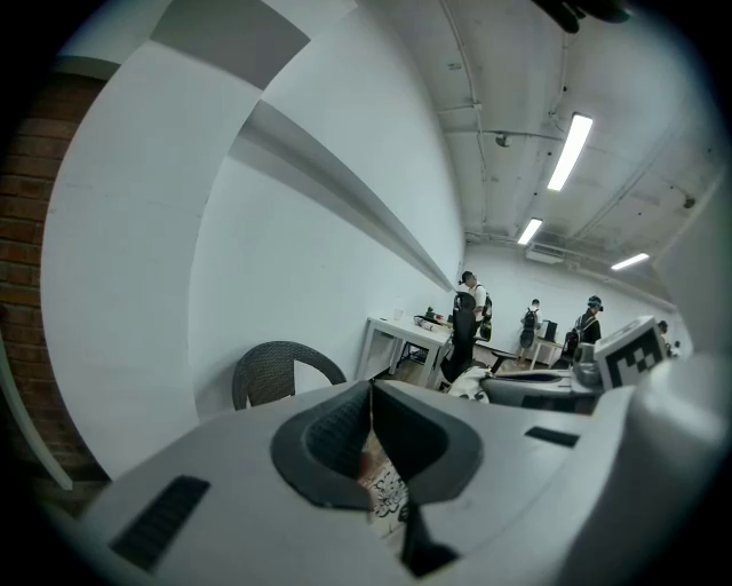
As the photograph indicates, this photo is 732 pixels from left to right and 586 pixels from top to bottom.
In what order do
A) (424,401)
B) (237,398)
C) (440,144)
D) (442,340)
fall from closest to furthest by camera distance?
(424,401) < (237,398) < (442,340) < (440,144)

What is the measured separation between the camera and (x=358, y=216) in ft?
3.322

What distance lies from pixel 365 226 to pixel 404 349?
5.871 feet

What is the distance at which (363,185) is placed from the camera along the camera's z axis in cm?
78.5

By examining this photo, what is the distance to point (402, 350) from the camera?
2.201 meters

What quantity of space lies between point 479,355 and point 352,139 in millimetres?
4820

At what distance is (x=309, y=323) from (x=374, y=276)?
62.3 centimetres

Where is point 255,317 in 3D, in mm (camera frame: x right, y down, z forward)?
(-458, 101, 639)

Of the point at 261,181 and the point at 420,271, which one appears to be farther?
the point at 420,271

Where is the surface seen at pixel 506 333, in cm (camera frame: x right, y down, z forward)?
(383.7, 111.3, 393.9)

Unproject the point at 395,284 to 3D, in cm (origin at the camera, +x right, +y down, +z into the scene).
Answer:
(27.2, -8.5, 163.1)

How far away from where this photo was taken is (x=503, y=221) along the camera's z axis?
327.9 cm

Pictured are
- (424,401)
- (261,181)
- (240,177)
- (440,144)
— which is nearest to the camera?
(424,401)

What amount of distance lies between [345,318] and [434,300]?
2.491m

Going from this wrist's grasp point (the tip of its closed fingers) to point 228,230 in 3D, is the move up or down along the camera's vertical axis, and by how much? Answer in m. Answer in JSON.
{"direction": "up", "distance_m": 0.271}

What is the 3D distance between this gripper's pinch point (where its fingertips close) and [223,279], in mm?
660

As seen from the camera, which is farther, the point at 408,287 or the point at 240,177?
the point at 408,287

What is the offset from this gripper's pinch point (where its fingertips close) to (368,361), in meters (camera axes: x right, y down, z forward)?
(0.012, 0.578, 1.433)

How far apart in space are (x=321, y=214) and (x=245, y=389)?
0.803 metres

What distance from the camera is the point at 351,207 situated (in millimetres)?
947

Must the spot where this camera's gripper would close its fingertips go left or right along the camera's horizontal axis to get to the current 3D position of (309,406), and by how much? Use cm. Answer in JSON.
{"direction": "left", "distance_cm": 3.6}

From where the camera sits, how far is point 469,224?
12.274 ft

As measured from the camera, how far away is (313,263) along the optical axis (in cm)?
83.2

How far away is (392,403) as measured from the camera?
3.43 inches

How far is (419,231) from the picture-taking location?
144.6 cm

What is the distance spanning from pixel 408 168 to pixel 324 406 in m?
1.426

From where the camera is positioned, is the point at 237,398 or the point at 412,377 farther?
the point at 412,377
